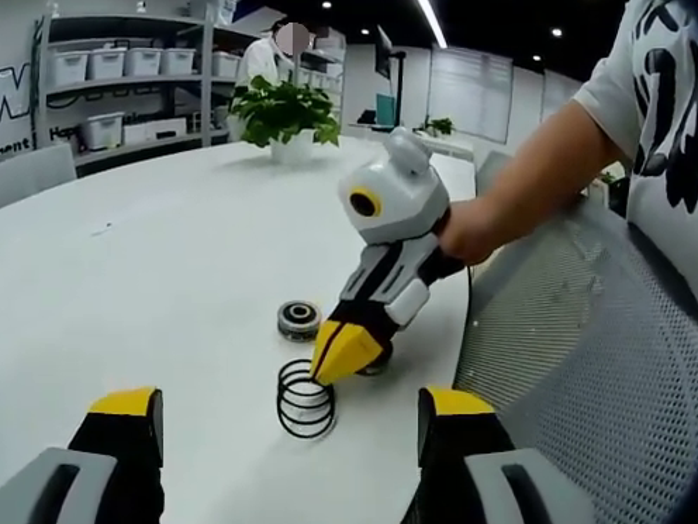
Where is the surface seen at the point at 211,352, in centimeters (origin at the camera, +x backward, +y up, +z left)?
(-23.5, -8.2, 11.9)

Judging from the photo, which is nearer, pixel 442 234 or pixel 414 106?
pixel 442 234

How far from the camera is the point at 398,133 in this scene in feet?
0.709

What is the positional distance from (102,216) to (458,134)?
223.26 inches

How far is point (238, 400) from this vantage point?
200 millimetres

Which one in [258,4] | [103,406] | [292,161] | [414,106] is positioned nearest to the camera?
[103,406]

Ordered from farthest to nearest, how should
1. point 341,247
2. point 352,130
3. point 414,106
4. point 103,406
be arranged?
point 414,106 > point 352,130 > point 341,247 > point 103,406

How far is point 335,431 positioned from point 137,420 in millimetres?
156

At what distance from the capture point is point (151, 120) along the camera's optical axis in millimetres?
2030

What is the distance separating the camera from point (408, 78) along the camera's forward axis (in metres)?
4.842

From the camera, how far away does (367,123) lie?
2.121 meters

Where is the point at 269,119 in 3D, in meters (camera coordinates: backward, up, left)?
(-0.828, 0.445, 0.235)

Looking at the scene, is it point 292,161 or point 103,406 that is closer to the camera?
point 103,406

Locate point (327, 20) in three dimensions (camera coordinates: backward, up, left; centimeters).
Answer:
(-380.3, 404.0, 18.8)

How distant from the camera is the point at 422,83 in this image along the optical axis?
4.807 m

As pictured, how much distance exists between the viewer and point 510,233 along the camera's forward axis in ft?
0.837

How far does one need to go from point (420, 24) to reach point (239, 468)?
20.246 ft

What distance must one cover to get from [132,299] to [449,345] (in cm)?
34.9

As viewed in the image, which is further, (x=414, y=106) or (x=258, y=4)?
(x=414, y=106)

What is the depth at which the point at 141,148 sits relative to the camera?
177.9cm

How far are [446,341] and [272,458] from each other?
20.5 centimetres

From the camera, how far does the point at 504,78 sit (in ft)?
13.775

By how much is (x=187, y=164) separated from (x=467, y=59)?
5.619 metres
